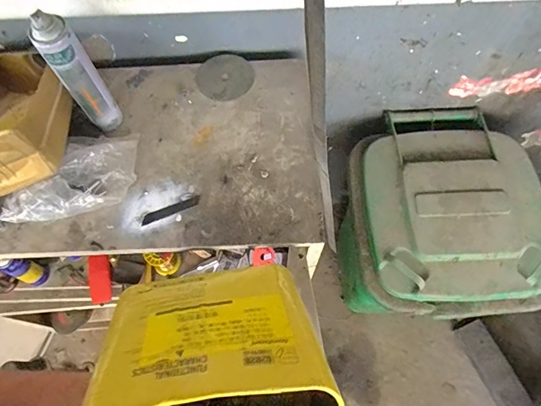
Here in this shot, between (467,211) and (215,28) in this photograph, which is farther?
(467,211)

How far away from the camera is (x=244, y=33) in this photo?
2.508ft

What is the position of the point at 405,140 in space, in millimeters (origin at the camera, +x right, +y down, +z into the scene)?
(304, -143, 919)

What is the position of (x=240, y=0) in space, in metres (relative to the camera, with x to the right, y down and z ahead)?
(-0.044, -0.293, 0.577)

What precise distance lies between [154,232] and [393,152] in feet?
1.83

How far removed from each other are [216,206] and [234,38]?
13.75 inches

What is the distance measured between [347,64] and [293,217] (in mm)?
379

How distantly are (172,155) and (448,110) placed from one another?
67.6cm

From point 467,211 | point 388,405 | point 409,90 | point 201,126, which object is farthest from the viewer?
point 388,405

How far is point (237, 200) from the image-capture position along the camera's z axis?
63.1 centimetres

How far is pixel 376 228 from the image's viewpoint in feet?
2.75

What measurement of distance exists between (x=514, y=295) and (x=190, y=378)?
32.45 inches

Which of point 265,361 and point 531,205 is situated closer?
point 265,361

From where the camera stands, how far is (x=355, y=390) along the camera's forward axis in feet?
3.98

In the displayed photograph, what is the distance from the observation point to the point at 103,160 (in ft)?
2.06

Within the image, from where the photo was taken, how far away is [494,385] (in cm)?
119.8

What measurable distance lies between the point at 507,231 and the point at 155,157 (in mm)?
700

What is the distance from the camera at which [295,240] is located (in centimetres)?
60.8

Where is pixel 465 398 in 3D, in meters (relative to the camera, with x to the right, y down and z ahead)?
(0.570, 0.574, 1.197)

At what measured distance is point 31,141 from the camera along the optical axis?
534 mm

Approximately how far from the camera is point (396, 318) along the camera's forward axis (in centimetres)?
128.5

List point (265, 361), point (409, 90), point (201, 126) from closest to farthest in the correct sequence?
point (265, 361) → point (201, 126) → point (409, 90)

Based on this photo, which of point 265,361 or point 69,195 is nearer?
point 265,361
